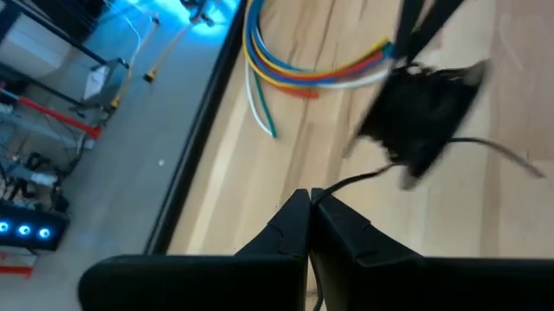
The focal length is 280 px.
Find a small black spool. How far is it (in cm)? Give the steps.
Location: (426, 98)
Opposite edges: (383, 86), (455, 131)
Apparent size = sqrt((455 - 383)^2 + (131 - 86)^2) = 85 px
Real size: about 3.7 cm
Depth = focal length * real size / apparent size = 280 * 3.7 / 85 = 12.2 cm
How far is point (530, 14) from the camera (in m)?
0.228
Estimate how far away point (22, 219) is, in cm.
199.4
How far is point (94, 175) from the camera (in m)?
2.326
